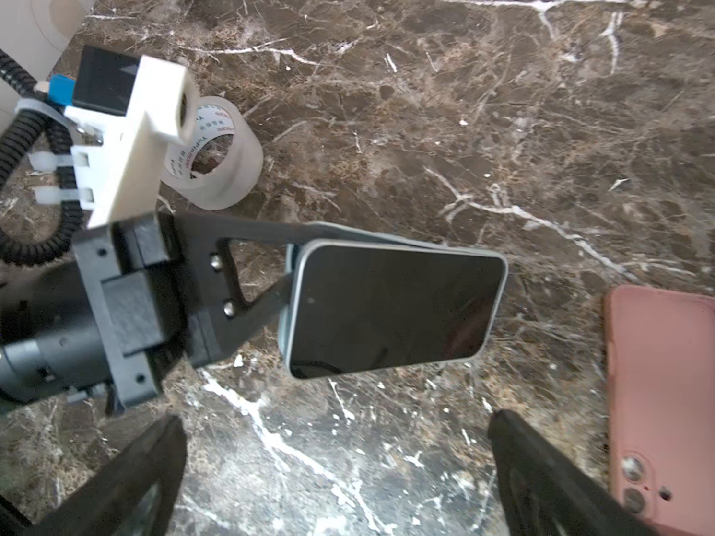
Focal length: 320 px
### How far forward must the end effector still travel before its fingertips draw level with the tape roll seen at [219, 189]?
~239mm

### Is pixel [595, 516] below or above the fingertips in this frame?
below

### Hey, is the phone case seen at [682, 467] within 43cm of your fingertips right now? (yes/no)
yes

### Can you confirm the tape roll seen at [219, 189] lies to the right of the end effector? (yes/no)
no

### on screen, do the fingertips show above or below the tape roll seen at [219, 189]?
below

